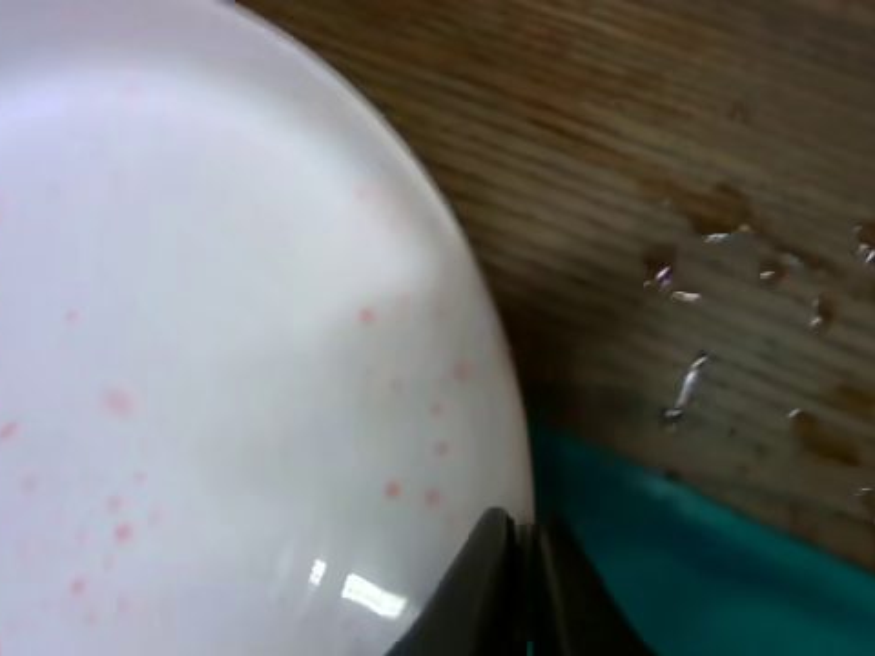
- end effector lateral offset to the tray at pixel (728,565): 1.6 inches right
- viewer distance to the tray at pixel (728,565): 4.7 inches
- tool-frame up/down offset to the tray at pixel (728,565): 0.9 inches down
